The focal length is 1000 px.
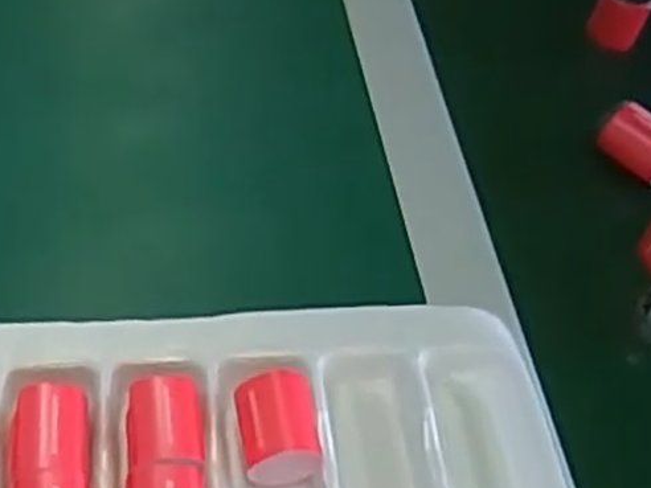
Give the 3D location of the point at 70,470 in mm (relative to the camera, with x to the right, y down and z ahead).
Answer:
(-97, 85, 378)

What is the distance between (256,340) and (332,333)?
1.35 inches

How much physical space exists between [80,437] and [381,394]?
13.3 cm

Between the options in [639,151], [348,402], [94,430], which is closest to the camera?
[94,430]

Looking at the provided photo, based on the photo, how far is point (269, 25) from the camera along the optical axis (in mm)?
679

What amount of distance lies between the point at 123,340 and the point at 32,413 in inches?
2.15

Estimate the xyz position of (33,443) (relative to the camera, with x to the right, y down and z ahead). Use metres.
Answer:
(-0.110, 0.075, 0.375)

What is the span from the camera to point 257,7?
699 mm

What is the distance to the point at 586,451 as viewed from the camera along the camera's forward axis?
581 mm

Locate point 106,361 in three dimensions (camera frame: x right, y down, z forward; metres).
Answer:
(-0.091, 0.049, 0.414)

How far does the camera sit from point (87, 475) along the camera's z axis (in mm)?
383

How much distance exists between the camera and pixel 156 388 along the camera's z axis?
393 mm

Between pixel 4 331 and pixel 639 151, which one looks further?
pixel 639 151

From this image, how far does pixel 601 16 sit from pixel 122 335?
1.160ft

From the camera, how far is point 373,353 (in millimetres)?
443

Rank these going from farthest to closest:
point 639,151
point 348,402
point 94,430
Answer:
1. point 639,151
2. point 348,402
3. point 94,430

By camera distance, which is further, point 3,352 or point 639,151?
point 639,151

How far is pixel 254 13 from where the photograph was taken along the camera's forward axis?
0.70 metres

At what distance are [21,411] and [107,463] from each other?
3.9 centimetres

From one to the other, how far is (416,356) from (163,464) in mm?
121

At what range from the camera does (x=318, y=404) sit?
1.381 ft

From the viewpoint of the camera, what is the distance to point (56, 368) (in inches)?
16.09
